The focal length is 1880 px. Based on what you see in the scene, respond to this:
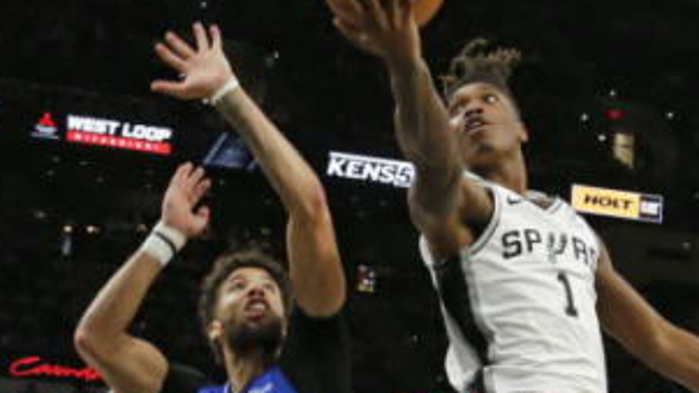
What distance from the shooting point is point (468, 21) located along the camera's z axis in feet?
152

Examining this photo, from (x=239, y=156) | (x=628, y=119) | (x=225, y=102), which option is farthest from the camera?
(x=628, y=119)

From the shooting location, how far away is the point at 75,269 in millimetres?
39705

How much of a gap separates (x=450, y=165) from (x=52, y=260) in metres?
34.6

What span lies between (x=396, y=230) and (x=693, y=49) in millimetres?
9716

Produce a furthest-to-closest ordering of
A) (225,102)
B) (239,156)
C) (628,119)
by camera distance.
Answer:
(628,119) → (239,156) → (225,102)

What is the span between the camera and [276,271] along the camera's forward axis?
6343 millimetres

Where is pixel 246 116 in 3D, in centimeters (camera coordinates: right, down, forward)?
(-31, -24, 576)

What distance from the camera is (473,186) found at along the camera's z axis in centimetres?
609

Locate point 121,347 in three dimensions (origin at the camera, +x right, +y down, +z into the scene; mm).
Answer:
(-771, 513, 6348)

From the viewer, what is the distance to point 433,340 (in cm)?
4139

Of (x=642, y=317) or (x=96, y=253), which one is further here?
(x=96, y=253)

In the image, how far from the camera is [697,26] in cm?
4978

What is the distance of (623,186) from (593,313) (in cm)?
3797

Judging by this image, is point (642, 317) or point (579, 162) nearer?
point (642, 317)

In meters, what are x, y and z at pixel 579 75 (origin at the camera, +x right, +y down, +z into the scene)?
(5.77, -3.04, 47.34)

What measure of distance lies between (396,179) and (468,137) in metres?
34.8

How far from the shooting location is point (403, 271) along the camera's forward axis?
151ft

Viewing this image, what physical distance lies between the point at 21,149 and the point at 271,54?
6.63 metres

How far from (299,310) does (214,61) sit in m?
0.85

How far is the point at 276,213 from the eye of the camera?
44.8m

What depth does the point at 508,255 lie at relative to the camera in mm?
6059

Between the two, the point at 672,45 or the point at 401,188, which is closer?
the point at 401,188
